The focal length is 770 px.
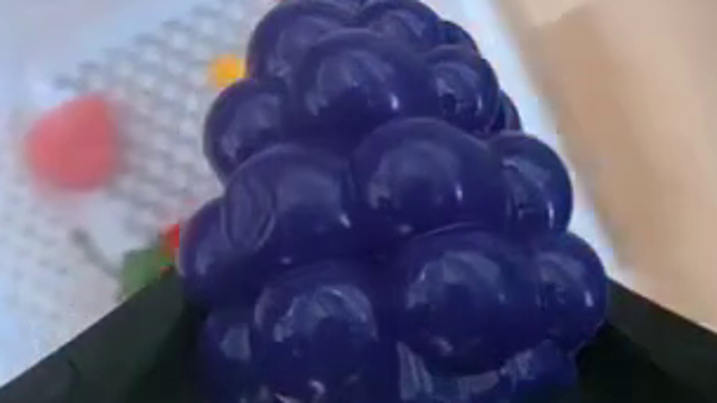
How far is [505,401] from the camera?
0.083 meters

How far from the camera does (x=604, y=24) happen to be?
0.273m

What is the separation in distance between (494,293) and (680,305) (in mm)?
230

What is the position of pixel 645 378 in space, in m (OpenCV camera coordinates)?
(0.027, 0.017, 0.078)

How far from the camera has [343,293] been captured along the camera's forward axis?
0.081 m

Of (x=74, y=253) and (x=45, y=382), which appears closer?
(x=45, y=382)

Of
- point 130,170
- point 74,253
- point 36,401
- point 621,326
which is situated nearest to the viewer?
point 36,401

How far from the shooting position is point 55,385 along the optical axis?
0.066 m

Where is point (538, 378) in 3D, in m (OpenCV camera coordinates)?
(0.019, 0.018, 0.084)

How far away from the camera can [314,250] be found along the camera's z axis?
8.4 centimetres

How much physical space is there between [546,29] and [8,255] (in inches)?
7.54

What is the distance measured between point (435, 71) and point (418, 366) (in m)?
0.036

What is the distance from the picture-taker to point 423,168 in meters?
0.084

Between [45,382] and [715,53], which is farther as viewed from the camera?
[715,53]

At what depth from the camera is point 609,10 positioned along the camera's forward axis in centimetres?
27.2

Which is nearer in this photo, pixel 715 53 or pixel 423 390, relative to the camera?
pixel 423 390

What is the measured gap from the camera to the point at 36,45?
247mm

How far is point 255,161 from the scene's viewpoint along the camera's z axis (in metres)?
0.088

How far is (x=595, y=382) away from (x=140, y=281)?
20.5cm

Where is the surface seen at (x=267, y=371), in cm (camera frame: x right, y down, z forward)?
(-1.0, 1.8, 8.1)

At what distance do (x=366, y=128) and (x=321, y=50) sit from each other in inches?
0.43

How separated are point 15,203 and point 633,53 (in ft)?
0.699

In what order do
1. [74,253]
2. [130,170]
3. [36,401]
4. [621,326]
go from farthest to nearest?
1. [130,170]
2. [74,253]
3. [621,326]
4. [36,401]
